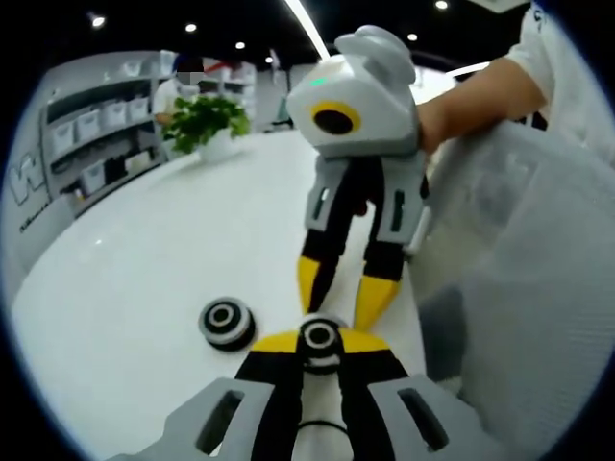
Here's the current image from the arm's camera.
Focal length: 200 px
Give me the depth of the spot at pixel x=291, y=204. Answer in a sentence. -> Measured from the camera, the spot at pixel x=291, y=204 is 33.4 cm away.
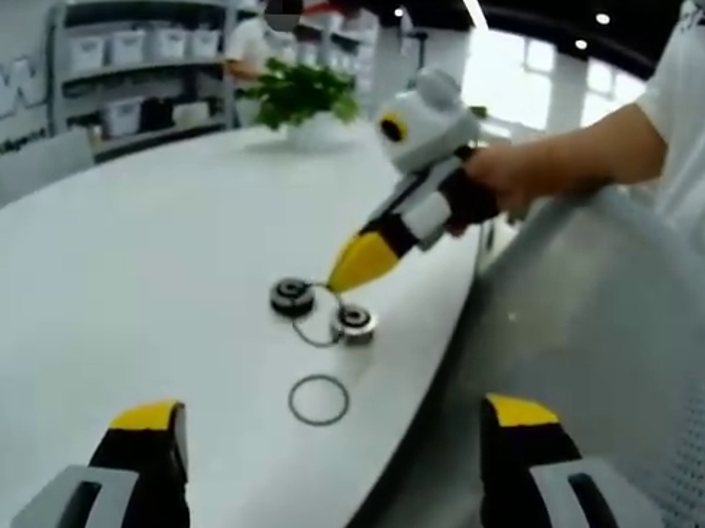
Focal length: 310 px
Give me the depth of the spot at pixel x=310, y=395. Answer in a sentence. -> Measured from the camera, the spot at pixel x=310, y=395 is 21.5 cm away.
